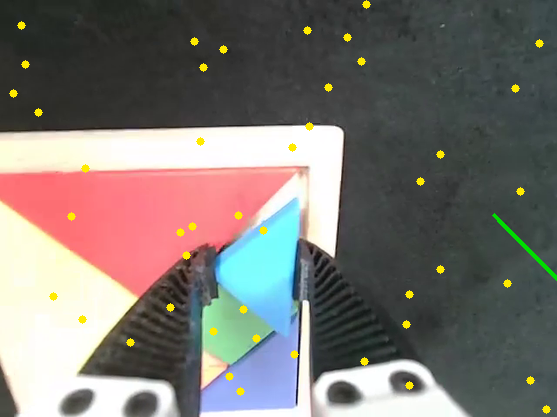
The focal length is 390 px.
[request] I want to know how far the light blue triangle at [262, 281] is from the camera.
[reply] 13.1 cm or so.
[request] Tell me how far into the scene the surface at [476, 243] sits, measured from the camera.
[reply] I'd estimate 15.7 cm.
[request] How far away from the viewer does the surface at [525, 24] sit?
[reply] I'd say 12.6 cm.
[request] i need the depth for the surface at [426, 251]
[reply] About 15.7 cm from the camera.
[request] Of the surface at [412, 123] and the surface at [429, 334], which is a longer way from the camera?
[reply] The surface at [429, 334].
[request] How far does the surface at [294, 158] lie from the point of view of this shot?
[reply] That's 13.4 cm.
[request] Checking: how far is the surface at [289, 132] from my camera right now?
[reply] Maybe 13.1 cm.
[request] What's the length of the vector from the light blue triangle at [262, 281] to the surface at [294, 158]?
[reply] roughly 4.3 cm
